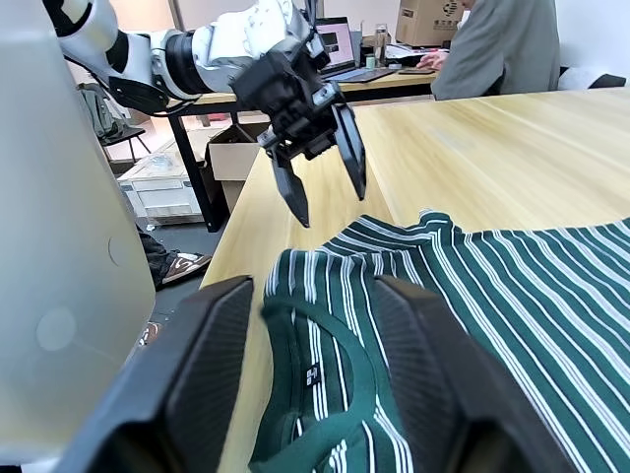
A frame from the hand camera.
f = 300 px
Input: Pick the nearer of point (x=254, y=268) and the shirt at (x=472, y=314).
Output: shirt at (x=472, y=314)
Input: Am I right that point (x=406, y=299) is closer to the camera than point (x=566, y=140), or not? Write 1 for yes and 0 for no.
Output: 1
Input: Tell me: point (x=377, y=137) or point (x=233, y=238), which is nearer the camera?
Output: point (x=233, y=238)
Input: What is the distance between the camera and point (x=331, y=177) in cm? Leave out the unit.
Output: 50.1
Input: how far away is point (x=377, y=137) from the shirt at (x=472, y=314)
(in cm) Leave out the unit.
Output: 49.8
